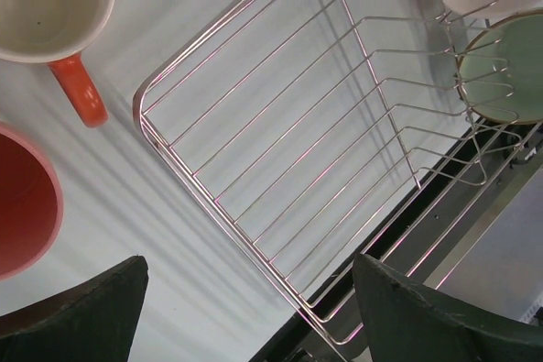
Should a person facing the camera turn left to look at the pink tumbler? no
Drag the orange mug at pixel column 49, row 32 horizontally toward the nearest side edge of the frame. Which of its sides is at the front, left or right? left
To centre the orange mug in the photo, should the camera be panned left or right? left
